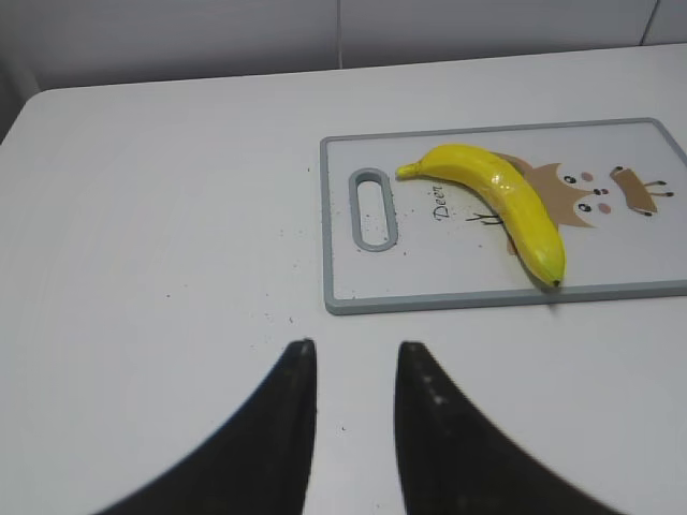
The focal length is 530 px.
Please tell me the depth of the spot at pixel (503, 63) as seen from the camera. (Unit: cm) approximately 65.2 cm
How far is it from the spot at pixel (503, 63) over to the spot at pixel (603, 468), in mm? approximately 483 mm
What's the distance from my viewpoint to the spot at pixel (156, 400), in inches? approximately 14.4 in
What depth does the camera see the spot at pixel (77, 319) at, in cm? approximately 41.3 cm
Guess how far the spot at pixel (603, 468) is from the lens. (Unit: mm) approximately 328 mm
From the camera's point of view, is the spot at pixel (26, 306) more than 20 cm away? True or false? true
